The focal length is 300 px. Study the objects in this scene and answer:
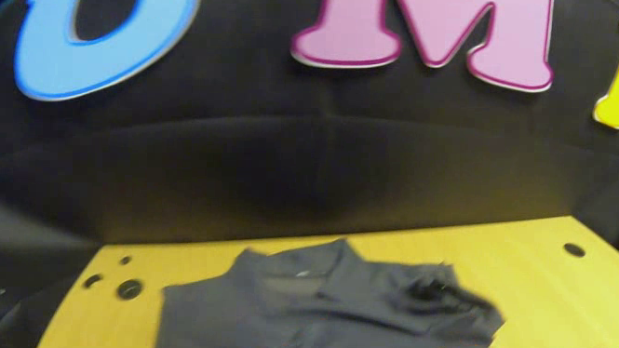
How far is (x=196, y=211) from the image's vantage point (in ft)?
1.495

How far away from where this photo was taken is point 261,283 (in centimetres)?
40.1

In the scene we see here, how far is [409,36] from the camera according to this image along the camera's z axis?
30.2cm

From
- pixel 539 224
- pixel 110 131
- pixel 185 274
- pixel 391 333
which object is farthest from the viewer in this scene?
pixel 539 224

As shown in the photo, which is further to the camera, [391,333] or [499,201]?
[499,201]

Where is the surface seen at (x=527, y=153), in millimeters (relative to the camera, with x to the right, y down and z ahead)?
(365, -57, 412)

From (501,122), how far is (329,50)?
10.80 inches

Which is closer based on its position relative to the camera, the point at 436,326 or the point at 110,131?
the point at 436,326

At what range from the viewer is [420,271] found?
0.390 m

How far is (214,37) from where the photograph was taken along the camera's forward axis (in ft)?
0.977

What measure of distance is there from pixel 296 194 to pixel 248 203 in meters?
0.077

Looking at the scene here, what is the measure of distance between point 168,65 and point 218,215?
0.897 ft

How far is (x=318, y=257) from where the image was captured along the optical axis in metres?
0.455

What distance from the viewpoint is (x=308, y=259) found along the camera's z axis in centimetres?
45.3

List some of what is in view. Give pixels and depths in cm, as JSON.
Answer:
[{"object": "wooden table", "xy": [598, 313], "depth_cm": 24.5}, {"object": "grey button shirt", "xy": [337, 322], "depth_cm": 30.8}]

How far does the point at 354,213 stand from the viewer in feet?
1.570

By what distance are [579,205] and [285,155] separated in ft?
2.354

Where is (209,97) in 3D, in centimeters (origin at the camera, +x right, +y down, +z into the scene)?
(-12.2, -10.9, 34.1)
